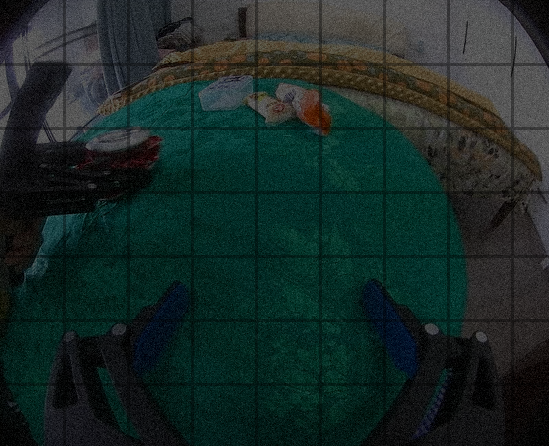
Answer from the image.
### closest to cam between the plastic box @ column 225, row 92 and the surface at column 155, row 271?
surface at column 155, row 271

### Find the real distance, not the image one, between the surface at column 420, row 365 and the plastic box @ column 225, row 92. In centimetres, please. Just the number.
33.1

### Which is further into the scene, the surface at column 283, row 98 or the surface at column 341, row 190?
surface at column 283, row 98

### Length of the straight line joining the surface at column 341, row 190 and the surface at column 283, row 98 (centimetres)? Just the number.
14.6

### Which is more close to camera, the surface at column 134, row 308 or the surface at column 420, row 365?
surface at column 420, row 365

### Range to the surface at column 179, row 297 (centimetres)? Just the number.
9.7

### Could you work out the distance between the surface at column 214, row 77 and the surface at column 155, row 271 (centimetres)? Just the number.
47.8

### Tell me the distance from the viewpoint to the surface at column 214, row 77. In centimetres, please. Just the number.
39.6

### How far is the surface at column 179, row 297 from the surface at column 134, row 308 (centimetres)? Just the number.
3.7

